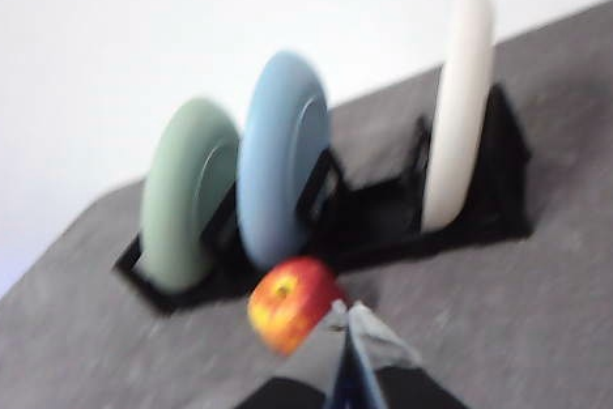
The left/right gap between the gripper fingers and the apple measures 40mm left.
